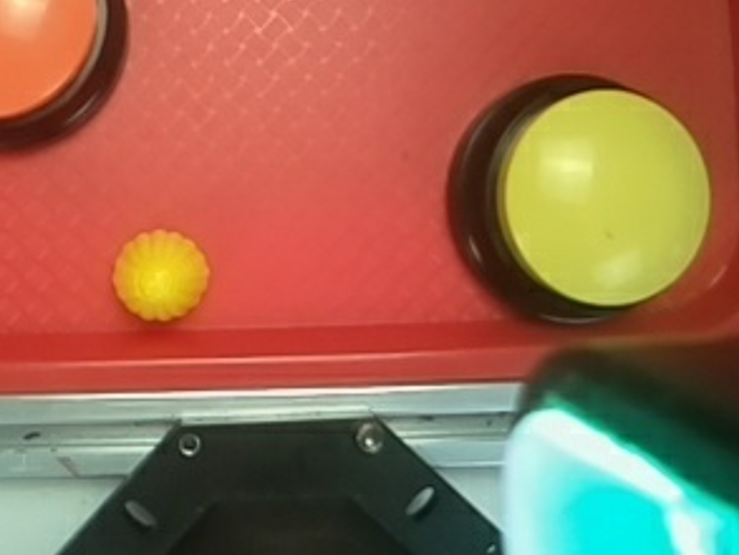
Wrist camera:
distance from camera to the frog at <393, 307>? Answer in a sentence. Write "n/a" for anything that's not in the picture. n/a
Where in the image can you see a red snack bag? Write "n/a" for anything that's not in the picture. n/a
